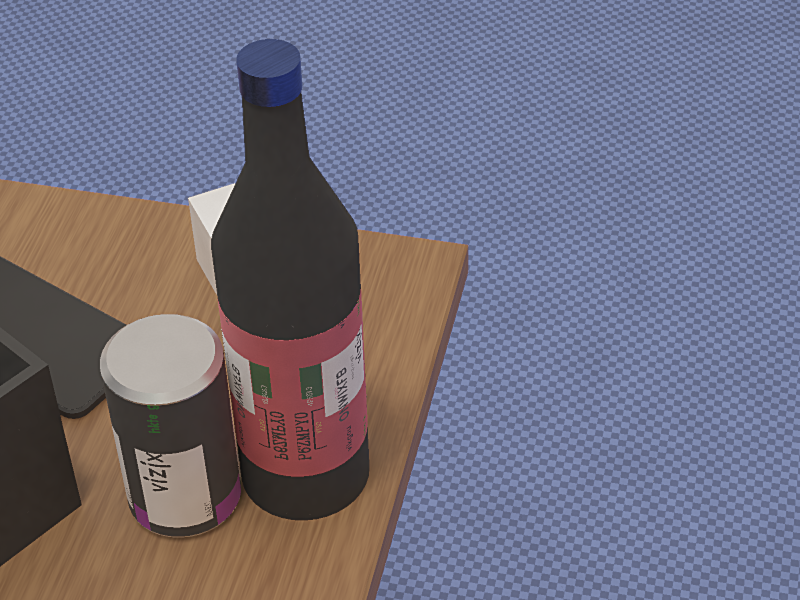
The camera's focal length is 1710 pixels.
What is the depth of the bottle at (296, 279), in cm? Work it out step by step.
True span ≈ 7.4 cm
Endpoints: (216, 283), (359, 276)
Apparent span = √((359 − 216)² + (283 − 276)²) = 143 px
Distance from the camera = focal length × true span ÷ apparent span = 1710 × 7.4 ÷ 143 = 88.5 cm
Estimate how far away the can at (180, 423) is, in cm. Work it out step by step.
True span ≈ 6.4 cm
Endpoints: (114, 437), (231, 414)
Apparent span = √((231 − 114)² + (437 − 414)²) = 119 px
Distance from the camera = focal length × true span ÷ apparent span = 1710 × 6.4 ÷ 119 = 92.0 cm
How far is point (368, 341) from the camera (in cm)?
108.4
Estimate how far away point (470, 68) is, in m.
2.520
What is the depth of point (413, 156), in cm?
238.0
